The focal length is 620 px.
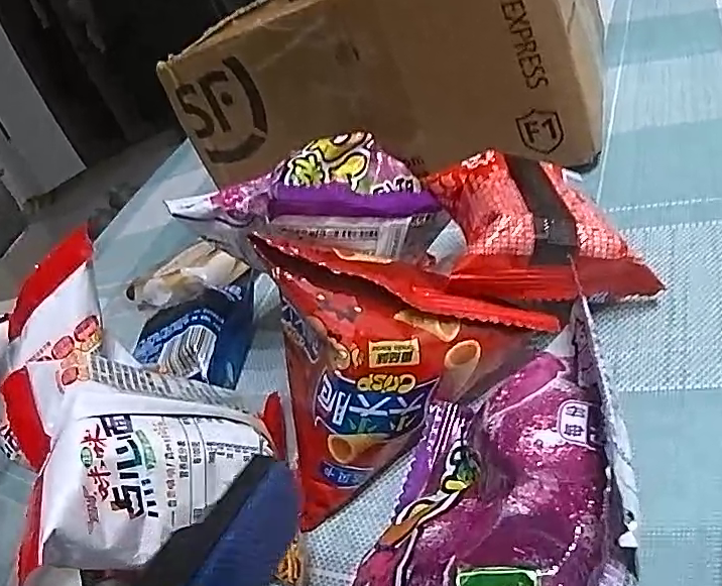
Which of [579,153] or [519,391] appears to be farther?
[579,153]

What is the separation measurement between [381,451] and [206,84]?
20.6cm

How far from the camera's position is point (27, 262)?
5.945 ft

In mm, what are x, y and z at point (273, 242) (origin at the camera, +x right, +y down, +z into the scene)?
(-22, -12, 154)

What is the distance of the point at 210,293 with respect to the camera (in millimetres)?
270

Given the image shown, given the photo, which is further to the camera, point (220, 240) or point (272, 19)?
point (272, 19)

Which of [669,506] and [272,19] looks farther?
[272,19]

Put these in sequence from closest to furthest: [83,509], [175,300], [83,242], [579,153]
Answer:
[83,509] < [83,242] < [579,153] < [175,300]

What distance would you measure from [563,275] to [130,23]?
108.67 inches

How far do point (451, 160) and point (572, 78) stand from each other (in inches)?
2.66

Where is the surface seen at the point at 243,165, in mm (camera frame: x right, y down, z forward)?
(-64, -65, 318)

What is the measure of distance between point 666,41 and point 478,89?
167 millimetres

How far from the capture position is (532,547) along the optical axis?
0.086 metres

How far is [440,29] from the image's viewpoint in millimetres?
227

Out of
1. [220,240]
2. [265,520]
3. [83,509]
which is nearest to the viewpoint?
[265,520]

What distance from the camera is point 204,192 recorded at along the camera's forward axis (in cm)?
47.7

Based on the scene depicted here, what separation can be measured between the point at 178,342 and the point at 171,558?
0.574 feet

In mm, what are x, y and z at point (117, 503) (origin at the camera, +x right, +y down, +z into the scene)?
(-60, 48, 133)

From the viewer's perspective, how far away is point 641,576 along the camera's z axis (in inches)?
4.82

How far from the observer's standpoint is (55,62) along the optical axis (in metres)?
2.814

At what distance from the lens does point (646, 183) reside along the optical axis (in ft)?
0.746

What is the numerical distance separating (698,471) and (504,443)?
0.229 feet

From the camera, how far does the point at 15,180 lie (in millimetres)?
3413
